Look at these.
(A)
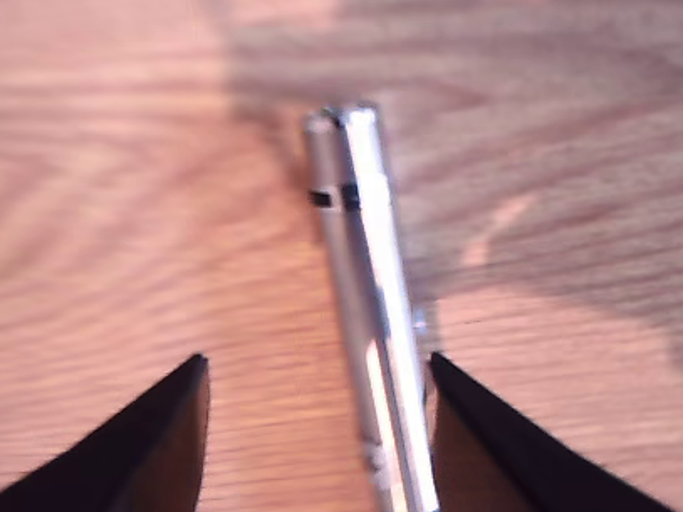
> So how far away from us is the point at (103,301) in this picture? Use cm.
19
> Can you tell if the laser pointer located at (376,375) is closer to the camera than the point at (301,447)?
Yes.
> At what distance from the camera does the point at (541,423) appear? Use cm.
17
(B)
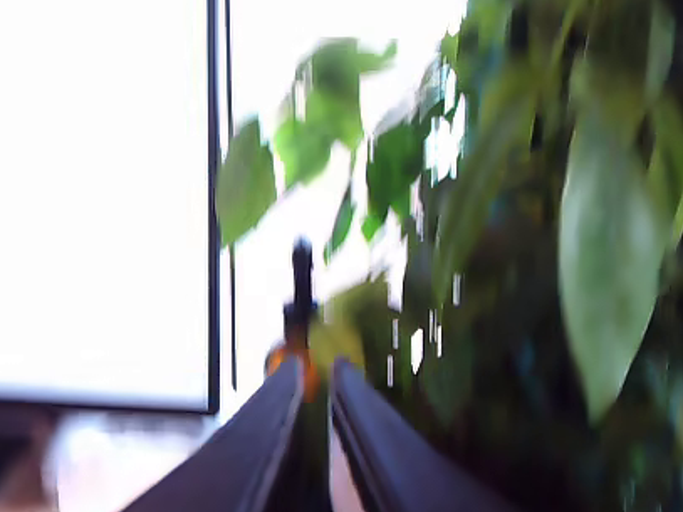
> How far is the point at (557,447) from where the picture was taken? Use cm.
47
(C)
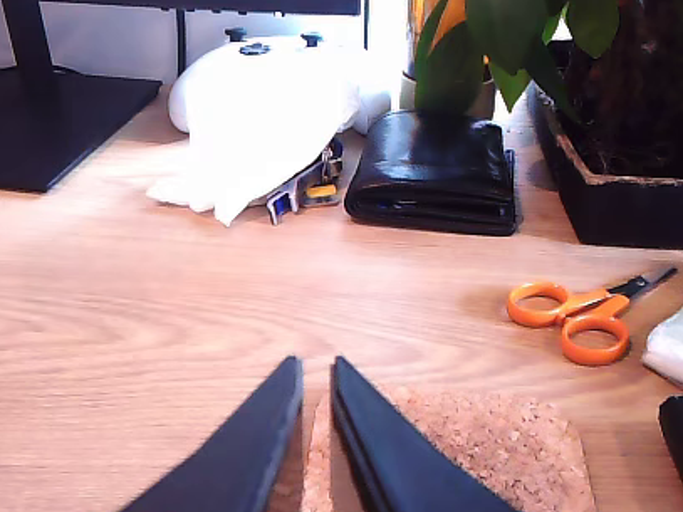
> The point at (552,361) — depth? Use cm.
34
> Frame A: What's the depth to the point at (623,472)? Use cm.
17
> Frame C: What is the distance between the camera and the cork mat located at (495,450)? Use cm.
29
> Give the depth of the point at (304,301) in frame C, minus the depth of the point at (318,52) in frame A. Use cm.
21
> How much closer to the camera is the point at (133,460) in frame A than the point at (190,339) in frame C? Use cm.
25
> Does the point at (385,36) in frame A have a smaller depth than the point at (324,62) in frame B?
Yes.
